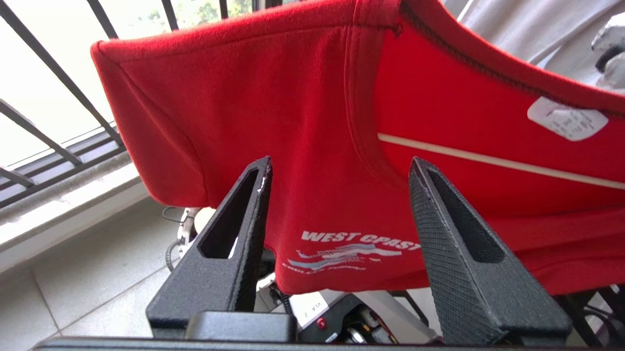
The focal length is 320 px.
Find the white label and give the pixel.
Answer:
(566, 120)

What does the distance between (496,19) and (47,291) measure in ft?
5.10

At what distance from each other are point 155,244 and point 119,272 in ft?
0.49

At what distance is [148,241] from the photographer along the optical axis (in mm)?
1211

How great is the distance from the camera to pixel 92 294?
1.12 meters

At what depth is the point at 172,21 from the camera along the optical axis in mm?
759

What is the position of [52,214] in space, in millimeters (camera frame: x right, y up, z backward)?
(-773, -111, -938)

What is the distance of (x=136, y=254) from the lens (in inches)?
46.82

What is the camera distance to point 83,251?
114.7 cm

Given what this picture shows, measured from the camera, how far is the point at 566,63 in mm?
630

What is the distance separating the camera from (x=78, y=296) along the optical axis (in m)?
1.11

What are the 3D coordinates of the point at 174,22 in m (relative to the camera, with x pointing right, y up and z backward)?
(-0.335, 0.372, -0.764)

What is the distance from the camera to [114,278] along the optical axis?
3.780 feet

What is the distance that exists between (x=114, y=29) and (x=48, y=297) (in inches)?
37.68

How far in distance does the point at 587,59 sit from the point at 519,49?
0.12 metres
